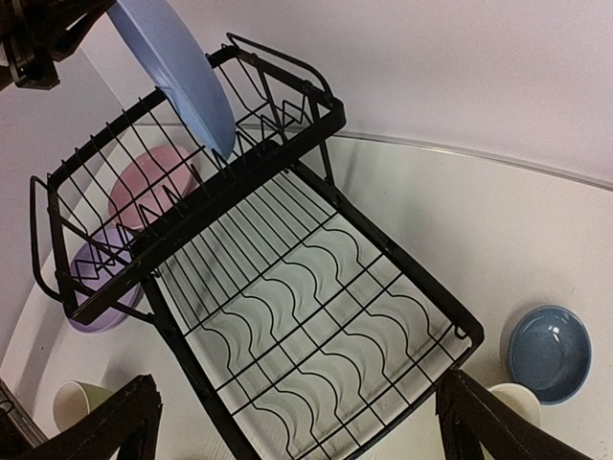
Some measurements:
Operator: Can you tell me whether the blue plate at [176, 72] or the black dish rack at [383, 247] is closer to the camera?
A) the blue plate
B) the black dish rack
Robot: A)
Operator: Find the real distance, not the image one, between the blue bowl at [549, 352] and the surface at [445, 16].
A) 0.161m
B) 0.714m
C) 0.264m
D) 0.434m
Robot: D)
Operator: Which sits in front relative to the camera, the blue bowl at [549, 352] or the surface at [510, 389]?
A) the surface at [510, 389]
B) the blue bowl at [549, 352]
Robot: A)
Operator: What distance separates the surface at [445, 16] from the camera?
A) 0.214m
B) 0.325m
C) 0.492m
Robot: B)
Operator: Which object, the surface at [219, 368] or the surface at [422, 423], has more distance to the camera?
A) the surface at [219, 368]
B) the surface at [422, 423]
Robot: A)
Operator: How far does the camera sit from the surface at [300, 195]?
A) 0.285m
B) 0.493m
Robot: B)
